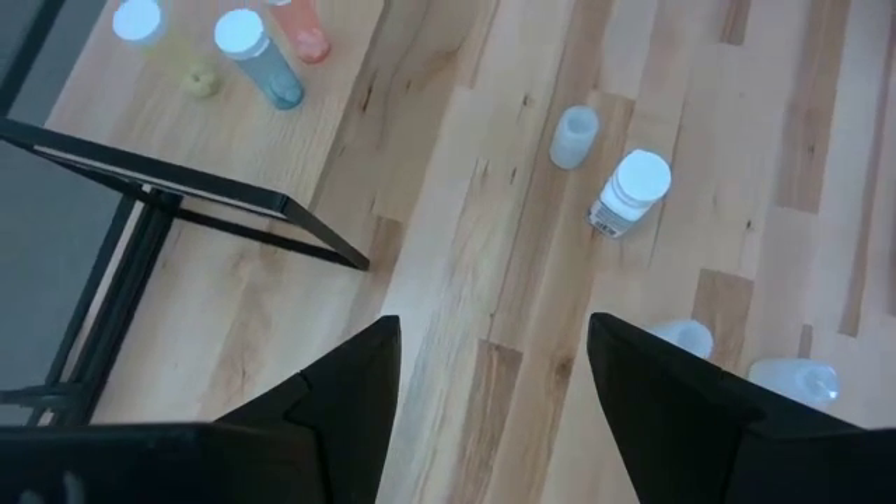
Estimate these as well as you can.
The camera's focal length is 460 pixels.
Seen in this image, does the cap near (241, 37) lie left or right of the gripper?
Left.
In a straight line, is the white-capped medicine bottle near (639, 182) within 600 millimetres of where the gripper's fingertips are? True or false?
True.
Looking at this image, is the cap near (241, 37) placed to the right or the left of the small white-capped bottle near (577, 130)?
Left.
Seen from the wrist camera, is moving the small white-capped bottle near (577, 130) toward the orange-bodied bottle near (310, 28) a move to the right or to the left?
Left.
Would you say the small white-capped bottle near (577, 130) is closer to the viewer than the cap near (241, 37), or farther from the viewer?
Farther.
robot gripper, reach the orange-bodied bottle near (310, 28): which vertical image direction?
Up.
